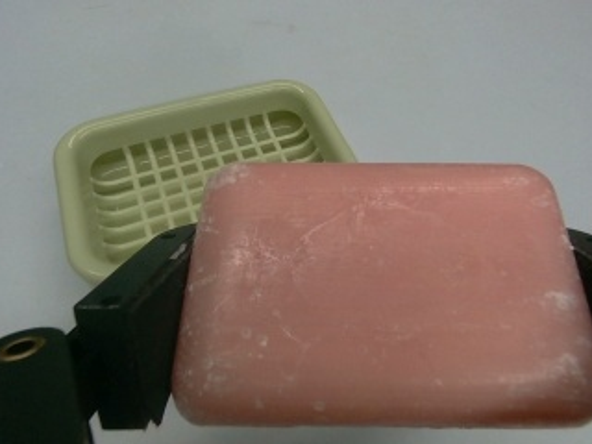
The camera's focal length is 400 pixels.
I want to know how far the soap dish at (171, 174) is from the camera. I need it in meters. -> 0.198 metres
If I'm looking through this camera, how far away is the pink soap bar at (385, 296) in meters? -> 0.069 metres
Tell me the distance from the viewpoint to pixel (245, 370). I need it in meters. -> 0.066 metres
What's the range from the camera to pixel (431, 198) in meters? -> 0.077 metres
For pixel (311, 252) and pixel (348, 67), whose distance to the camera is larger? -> pixel (348, 67)
